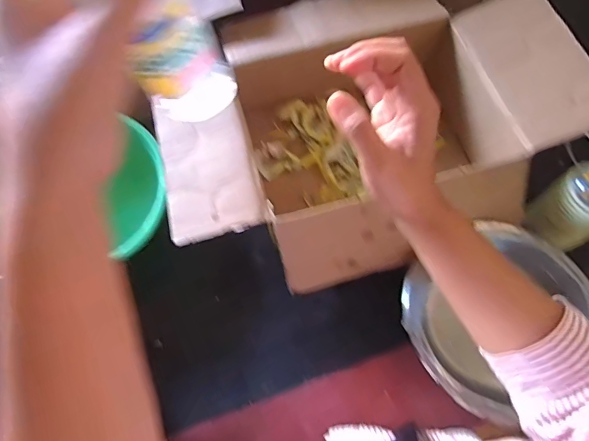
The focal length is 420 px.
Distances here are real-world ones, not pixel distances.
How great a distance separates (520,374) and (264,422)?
34.7 centimetres

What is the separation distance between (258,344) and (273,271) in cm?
9.8

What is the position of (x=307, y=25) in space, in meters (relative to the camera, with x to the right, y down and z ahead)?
(0.018, -0.294, 0.613)

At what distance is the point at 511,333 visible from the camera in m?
0.314

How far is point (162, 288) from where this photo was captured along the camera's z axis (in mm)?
598

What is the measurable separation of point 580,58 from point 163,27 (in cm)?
57.3

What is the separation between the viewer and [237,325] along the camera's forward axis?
0.602 meters

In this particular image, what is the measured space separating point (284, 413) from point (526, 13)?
0.626 metres

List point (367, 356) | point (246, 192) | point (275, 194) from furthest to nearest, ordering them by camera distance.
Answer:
point (275, 194) → point (367, 356) → point (246, 192)

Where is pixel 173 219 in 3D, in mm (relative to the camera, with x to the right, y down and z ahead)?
(-153, -3, 526)

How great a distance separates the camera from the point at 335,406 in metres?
0.565

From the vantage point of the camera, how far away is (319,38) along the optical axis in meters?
0.590

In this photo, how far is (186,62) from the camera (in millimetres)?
200

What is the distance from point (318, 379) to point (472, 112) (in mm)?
432

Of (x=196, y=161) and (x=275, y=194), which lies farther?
(x=275, y=194)

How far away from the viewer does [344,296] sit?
0.586 m

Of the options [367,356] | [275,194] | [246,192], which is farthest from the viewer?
[275,194]

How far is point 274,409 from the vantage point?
56.7cm

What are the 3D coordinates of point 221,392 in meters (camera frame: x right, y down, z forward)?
(-0.097, 0.222, 0.572)

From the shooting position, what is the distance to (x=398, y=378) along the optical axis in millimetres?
572

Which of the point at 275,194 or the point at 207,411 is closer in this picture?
the point at 207,411

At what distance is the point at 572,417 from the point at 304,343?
332mm

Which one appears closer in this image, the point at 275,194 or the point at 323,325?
the point at 323,325
